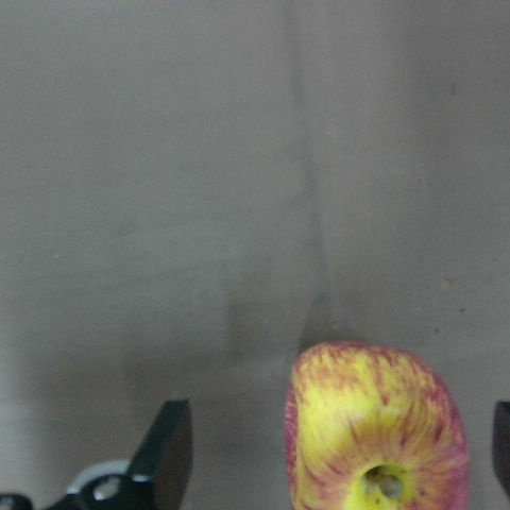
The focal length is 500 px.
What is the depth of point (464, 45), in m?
0.172
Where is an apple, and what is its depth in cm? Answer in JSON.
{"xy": [376, 435], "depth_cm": 13.9}
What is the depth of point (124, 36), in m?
0.165
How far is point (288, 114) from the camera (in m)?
0.172
